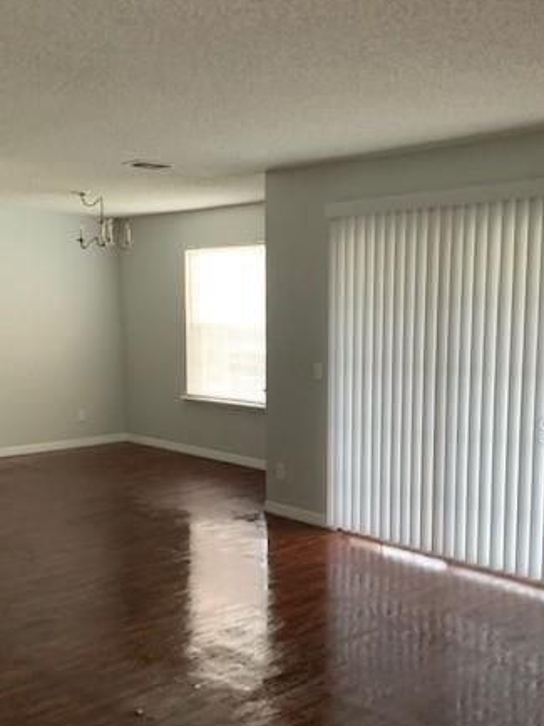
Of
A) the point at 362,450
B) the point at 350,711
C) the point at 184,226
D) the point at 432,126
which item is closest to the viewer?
the point at 350,711

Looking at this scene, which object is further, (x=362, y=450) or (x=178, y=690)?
(x=362, y=450)

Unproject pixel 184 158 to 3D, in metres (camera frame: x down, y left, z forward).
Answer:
(-1.24, 0.53, 5.38)

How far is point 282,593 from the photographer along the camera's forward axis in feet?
14.6

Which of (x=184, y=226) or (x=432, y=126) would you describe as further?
(x=184, y=226)

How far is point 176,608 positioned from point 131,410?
5.35 metres

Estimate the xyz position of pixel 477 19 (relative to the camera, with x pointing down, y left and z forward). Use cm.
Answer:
(-108, -65, 279)

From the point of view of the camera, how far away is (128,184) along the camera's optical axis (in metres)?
6.65

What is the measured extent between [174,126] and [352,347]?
1.85 m

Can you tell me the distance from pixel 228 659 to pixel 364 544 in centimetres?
195

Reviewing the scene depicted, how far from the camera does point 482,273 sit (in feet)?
15.6

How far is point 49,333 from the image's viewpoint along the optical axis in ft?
29.0

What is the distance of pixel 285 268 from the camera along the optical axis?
5966 mm

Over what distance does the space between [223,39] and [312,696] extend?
7.89 ft

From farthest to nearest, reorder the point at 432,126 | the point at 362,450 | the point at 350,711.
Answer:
the point at 362,450 > the point at 432,126 > the point at 350,711

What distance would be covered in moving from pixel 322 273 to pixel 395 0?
3.13 m

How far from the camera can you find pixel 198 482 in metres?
7.27

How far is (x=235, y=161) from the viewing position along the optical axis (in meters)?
5.53

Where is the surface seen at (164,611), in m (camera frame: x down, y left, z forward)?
(1.23, 0.53, 4.19)

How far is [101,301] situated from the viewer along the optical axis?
365 inches

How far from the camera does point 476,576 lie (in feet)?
15.5

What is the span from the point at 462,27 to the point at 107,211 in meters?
6.19

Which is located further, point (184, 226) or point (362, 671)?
point (184, 226)
